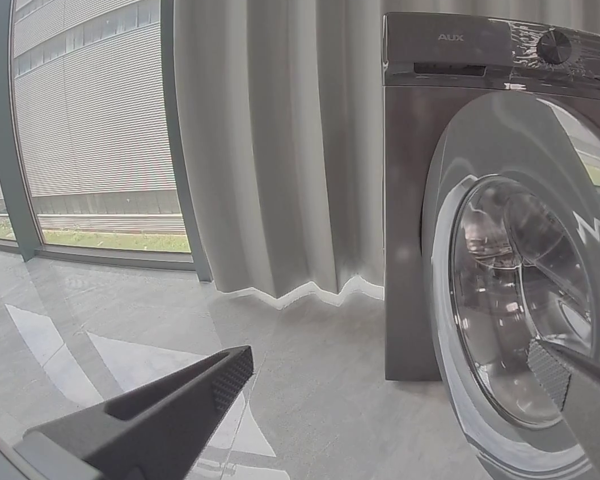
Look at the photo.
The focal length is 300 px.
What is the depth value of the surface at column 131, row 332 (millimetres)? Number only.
1071

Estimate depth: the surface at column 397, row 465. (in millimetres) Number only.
532

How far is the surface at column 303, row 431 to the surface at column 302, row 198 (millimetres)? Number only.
677

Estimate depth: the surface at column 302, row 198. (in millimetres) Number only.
988

